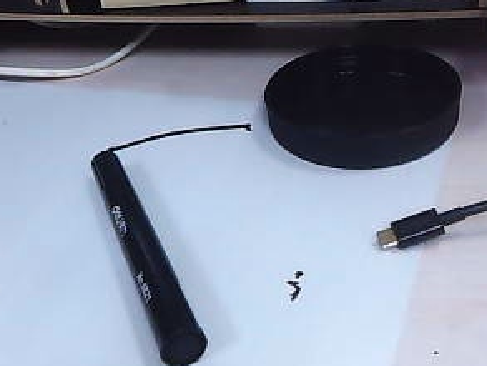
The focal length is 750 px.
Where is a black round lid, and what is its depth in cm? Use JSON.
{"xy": [346, 105], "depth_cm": 39.0}
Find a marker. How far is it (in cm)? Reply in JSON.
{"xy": [180, 338], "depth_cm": 27.6}
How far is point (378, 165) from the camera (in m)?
0.363
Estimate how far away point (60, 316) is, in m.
0.311
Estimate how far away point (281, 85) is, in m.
0.410
